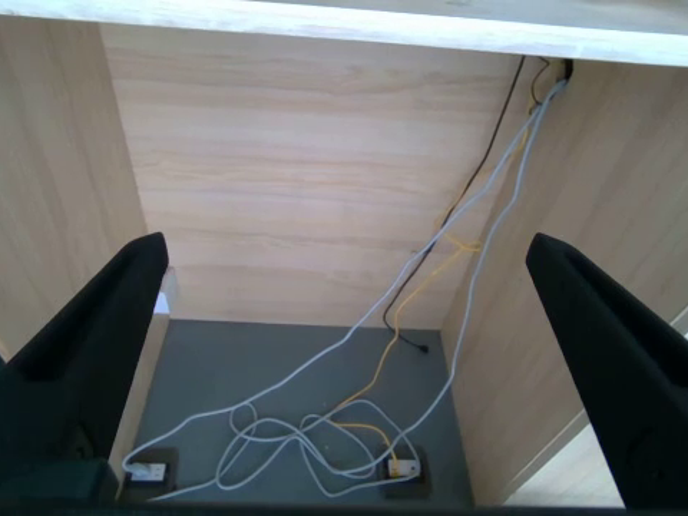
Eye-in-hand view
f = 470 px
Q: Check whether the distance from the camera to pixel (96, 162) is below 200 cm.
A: yes
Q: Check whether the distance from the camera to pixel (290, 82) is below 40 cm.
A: no
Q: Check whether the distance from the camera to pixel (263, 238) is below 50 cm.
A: no
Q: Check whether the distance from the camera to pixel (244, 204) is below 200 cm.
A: yes
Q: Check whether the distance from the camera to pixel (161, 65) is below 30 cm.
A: no
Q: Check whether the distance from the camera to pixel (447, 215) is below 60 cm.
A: no
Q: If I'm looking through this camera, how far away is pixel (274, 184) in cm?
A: Close to 96.6 cm.
